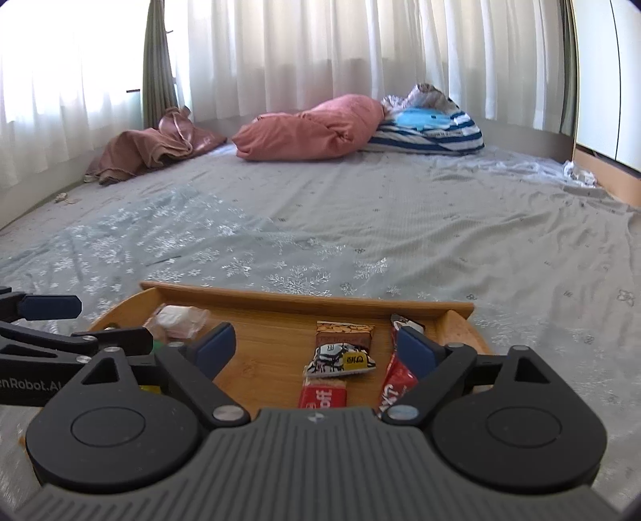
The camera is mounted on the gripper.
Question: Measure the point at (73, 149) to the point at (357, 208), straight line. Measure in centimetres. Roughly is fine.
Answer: It's about 134 centimetres.

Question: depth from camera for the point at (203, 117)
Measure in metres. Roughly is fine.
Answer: Maybe 1.50 metres.

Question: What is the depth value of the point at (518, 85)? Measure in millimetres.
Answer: It's 1066 millimetres away.

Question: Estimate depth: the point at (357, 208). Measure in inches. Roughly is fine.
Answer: 22 inches from the camera.

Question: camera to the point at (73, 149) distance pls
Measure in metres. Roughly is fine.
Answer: Depth: 0.98 metres.

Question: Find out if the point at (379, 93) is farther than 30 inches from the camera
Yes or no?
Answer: Yes.

